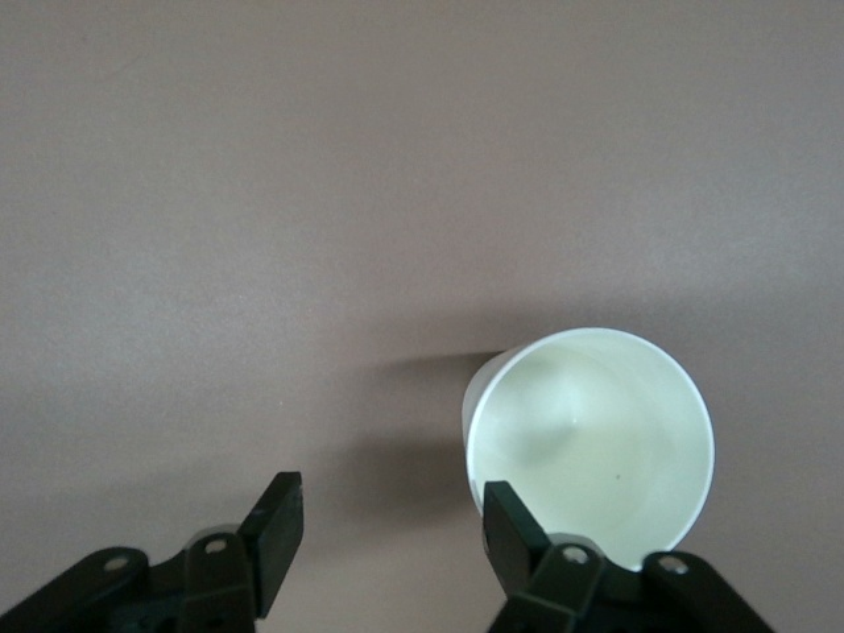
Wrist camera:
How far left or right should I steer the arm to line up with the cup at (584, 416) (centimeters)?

Right: 7.7 centimeters.

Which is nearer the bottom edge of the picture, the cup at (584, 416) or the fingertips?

The fingertips.

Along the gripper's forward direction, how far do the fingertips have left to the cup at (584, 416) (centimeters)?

Approximately 5.4 centimeters.

